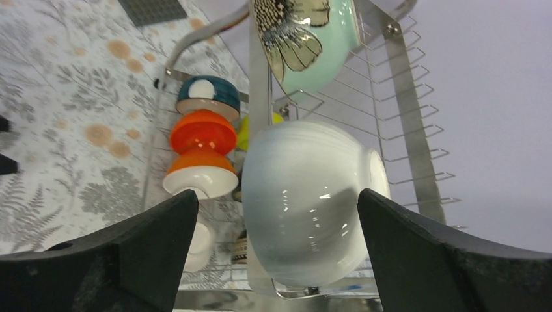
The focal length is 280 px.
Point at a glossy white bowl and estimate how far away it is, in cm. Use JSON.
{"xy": [313, 188], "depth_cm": 15.3}
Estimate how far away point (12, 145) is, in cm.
40.2
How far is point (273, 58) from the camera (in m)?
0.200
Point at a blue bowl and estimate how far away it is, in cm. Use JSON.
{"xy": [202, 91], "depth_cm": 45.9}
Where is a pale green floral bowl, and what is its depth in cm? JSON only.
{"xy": [306, 39], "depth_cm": 19.8}
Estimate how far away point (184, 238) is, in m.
0.127
